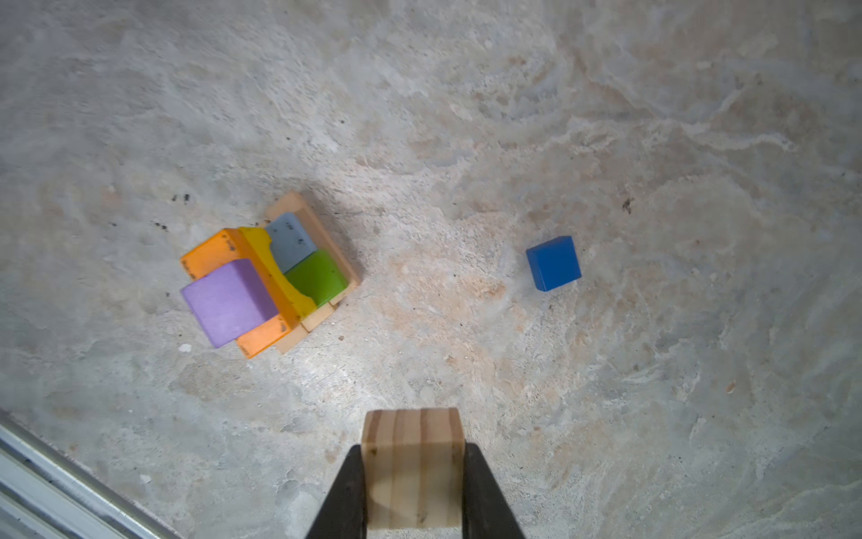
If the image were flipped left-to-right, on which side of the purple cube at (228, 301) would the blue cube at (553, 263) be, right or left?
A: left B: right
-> A
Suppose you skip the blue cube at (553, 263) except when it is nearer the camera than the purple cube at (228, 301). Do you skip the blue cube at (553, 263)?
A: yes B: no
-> A
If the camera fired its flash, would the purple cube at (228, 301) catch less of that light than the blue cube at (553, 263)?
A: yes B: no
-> B
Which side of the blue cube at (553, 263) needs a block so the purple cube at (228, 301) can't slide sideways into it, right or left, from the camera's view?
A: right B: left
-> B
